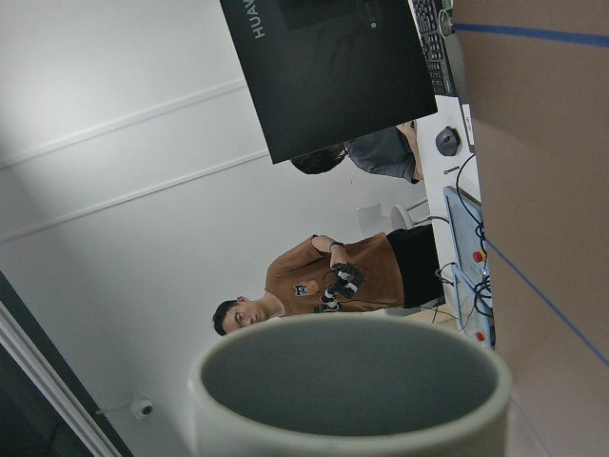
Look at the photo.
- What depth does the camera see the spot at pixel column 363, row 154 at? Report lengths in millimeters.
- 1702 mm.
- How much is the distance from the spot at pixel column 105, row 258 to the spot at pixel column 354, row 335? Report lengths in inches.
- 119.0 in.
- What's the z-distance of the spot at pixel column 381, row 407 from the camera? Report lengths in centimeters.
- 15.7 cm.
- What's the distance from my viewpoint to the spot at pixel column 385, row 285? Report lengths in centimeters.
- 209.4 cm.
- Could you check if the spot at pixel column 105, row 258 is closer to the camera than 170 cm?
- No.
